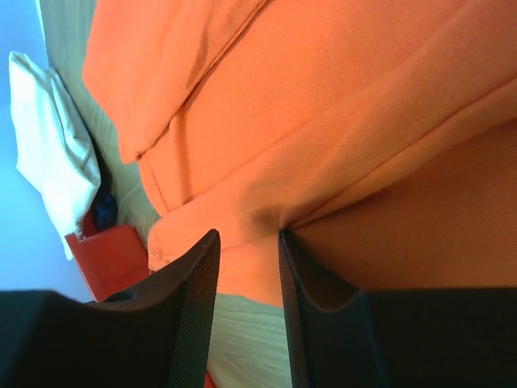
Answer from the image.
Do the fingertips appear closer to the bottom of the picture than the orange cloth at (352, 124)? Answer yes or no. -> yes
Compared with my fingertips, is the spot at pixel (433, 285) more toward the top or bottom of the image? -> bottom
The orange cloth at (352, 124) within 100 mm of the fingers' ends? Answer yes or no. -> yes
